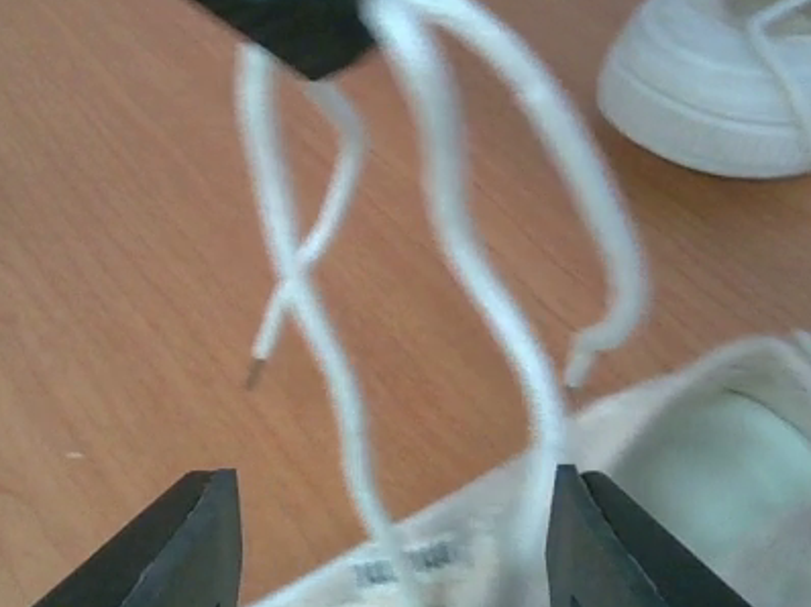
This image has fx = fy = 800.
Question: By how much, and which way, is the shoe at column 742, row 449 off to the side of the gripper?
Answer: Right by 0.077 meters

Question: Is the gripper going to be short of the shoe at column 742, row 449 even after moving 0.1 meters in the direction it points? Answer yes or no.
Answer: No

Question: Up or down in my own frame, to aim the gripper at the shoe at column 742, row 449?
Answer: Down

